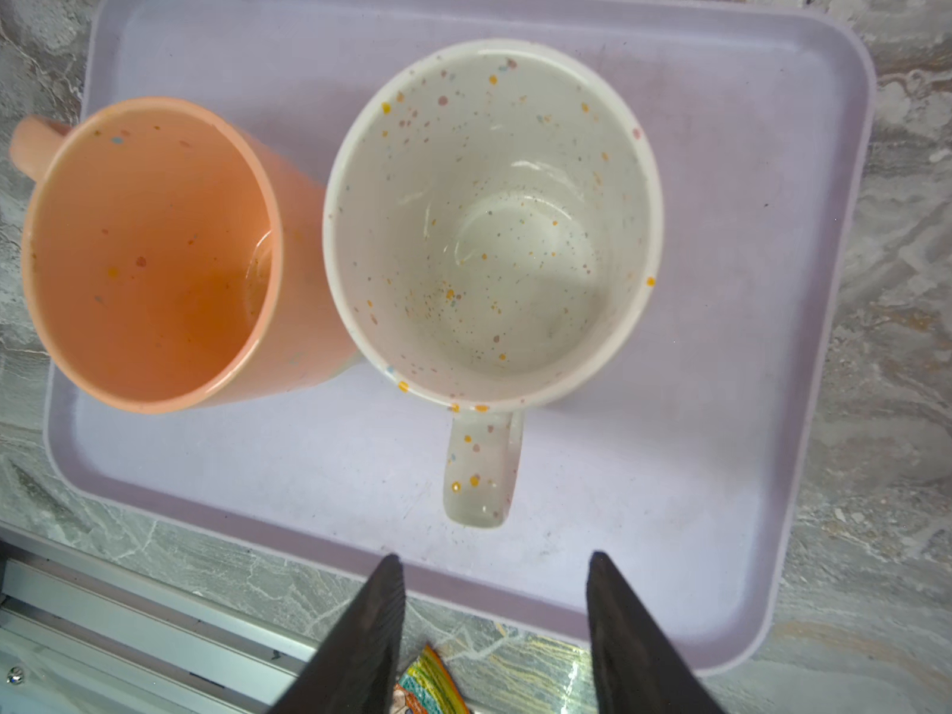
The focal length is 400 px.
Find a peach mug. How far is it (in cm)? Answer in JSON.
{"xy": [177, 293], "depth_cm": 17.1}
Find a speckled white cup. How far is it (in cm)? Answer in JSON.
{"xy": [495, 216], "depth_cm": 19.1}
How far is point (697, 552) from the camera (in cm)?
18.6
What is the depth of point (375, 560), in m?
0.206
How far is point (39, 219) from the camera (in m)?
0.126
